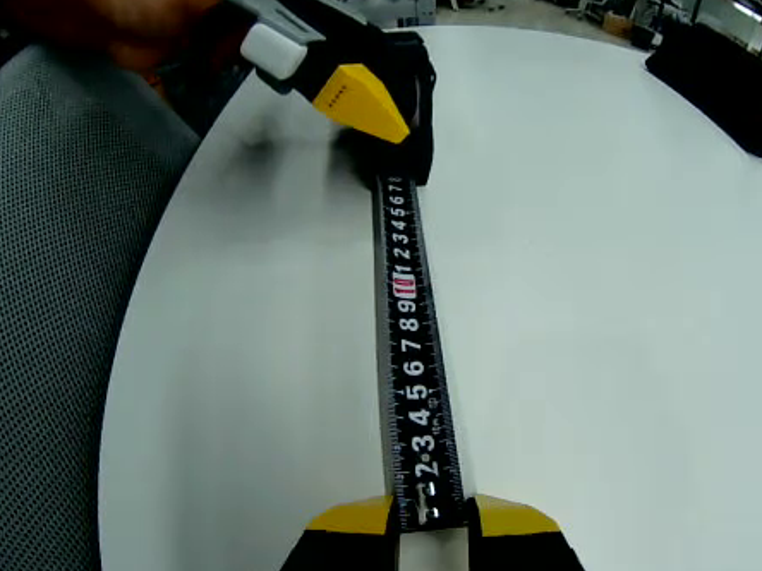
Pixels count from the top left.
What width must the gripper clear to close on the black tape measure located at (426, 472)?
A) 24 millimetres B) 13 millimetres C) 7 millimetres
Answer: A
